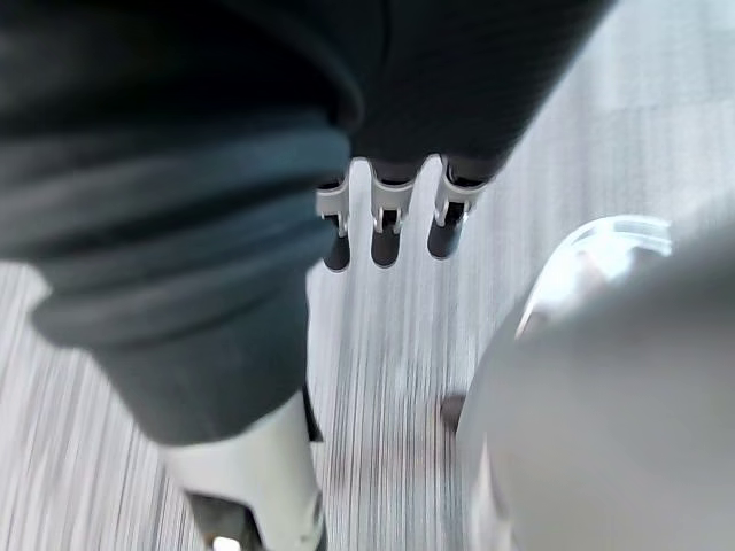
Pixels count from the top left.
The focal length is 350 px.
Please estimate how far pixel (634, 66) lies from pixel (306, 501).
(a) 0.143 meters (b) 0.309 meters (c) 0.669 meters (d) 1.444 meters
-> (c) 0.669 meters
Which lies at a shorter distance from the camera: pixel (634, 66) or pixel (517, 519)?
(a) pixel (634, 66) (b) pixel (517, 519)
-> (b) pixel (517, 519)
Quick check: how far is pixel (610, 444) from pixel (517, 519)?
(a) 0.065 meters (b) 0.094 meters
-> (a) 0.065 meters
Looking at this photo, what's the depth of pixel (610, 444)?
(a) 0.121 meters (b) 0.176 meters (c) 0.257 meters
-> (a) 0.121 meters
